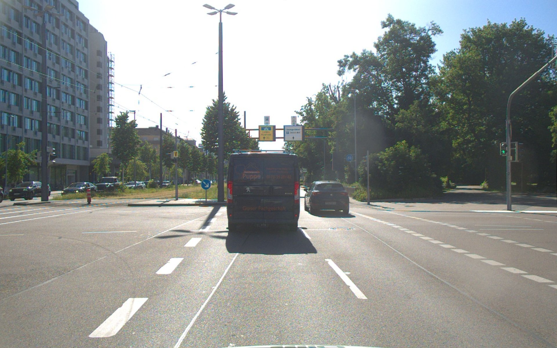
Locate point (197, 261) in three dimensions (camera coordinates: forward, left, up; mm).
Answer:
(8306, 1513, -1531)

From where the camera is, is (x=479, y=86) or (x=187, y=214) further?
(x=479, y=86)

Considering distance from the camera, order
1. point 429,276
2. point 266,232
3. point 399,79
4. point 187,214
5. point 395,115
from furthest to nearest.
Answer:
point 399,79, point 395,115, point 187,214, point 266,232, point 429,276

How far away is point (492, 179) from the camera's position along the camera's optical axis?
5722 centimetres

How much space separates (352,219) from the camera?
17350 mm

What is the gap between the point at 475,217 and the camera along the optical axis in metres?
17.7

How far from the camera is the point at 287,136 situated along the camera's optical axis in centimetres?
5223

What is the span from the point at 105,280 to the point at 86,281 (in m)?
0.27

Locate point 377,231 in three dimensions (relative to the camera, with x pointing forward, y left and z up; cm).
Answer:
(1310, -265, -162)

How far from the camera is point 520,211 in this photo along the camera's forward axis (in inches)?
831

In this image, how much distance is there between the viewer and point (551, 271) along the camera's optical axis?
7667mm

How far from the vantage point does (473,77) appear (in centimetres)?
5138

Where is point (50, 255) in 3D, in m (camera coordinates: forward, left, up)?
(9.07, 4.50, -1.56)

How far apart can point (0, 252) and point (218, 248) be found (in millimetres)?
4346

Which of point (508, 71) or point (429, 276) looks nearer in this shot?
point (429, 276)

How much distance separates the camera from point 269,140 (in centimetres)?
5223

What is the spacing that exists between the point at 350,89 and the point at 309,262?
1678 inches

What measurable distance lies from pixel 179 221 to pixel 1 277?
30.0ft

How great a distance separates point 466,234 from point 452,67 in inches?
1772

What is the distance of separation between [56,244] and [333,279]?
6.67 metres

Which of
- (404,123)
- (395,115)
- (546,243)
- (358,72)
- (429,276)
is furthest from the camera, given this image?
(358,72)

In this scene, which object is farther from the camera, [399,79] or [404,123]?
[399,79]

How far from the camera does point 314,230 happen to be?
1344 cm
